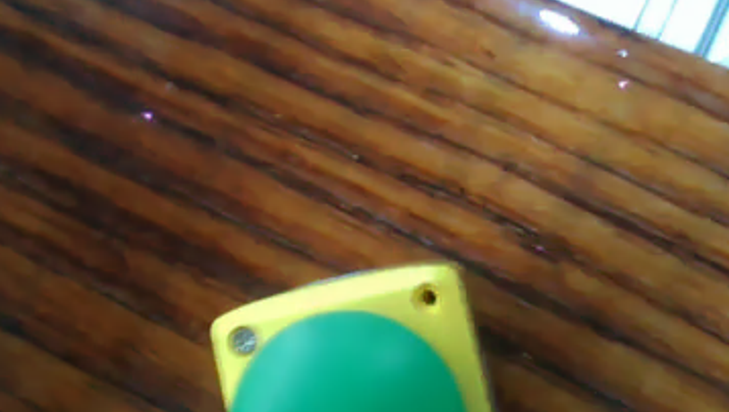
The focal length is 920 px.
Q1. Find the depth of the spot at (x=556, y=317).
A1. 12.3 inches from the camera.

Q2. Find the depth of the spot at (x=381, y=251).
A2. 12.6 inches from the camera.

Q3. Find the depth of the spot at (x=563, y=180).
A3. 12.3 inches from the camera.

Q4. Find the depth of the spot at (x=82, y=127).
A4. 13.1 inches from the camera.

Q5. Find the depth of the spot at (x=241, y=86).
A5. 12.9 inches from the camera.

